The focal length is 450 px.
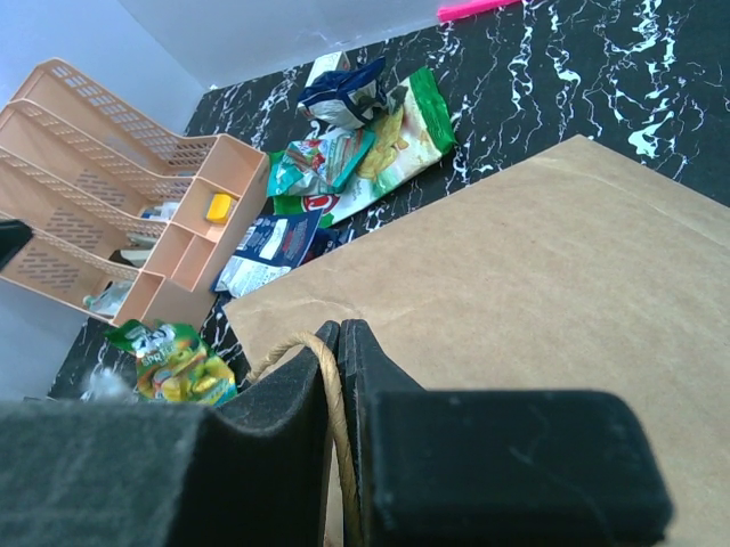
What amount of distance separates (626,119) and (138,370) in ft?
2.052

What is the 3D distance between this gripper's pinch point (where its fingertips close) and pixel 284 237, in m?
0.459

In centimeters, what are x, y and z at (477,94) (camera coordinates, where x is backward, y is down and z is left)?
(-59.3, -24.4, -14.8)

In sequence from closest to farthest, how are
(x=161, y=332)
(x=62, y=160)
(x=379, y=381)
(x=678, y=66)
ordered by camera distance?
(x=379, y=381) → (x=678, y=66) → (x=161, y=332) → (x=62, y=160)

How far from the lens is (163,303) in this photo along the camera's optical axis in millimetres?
588

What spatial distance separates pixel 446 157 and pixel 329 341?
0.490 m

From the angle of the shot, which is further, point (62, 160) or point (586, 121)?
point (62, 160)

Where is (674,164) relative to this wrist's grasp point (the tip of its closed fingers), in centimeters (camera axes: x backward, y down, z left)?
(-27.1, -12.4, -30.1)

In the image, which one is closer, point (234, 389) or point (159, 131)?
point (234, 389)

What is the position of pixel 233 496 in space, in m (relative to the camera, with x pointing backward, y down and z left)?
(-0.031, 0.015, 0.009)

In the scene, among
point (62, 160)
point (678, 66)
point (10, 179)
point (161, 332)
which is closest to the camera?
point (678, 66)

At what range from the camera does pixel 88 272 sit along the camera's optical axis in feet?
2.603

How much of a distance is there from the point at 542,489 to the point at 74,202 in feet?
2.915

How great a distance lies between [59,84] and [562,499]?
914 mm

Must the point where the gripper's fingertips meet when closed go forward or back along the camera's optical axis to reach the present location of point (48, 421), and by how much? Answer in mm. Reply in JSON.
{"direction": "back", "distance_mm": 117}

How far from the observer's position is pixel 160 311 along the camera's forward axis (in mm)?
585

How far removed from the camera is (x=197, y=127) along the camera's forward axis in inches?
37.53

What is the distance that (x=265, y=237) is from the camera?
61.8 centimetres

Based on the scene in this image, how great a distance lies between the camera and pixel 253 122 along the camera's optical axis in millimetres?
847

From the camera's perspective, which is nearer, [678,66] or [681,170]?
[681,170]

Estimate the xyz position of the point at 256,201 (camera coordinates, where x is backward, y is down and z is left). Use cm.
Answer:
(-68.9, -11.8, 16.9)

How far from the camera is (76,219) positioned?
2.505ft

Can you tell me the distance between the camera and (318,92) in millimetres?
571

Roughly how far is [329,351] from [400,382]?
0.080 feet

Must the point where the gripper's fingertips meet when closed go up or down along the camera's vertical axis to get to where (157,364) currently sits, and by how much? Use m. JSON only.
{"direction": "down", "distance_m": 0.088}

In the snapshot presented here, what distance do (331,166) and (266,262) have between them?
5.94 inches

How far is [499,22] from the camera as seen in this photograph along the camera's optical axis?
63.8 cm
